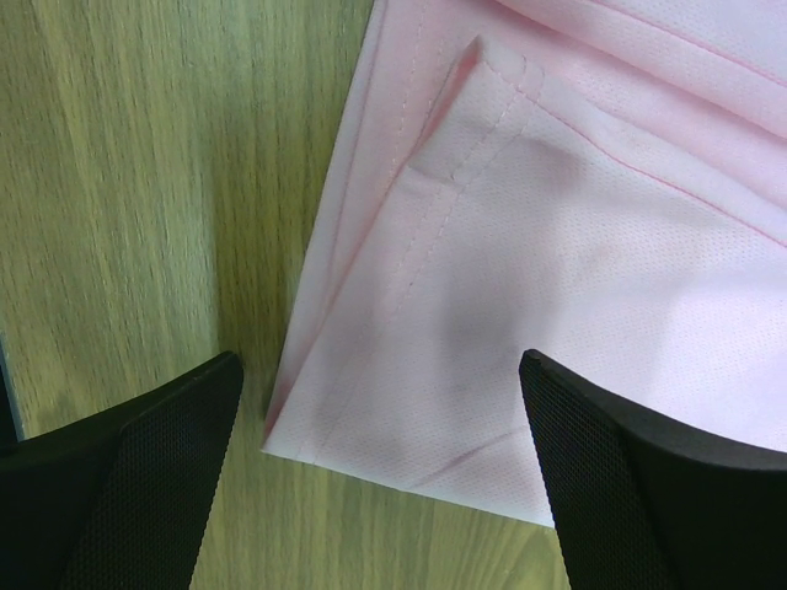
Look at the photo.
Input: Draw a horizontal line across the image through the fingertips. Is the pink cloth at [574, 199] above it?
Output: yes
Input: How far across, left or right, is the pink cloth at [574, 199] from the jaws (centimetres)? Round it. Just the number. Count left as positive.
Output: -6
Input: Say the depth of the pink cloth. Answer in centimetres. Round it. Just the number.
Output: 14
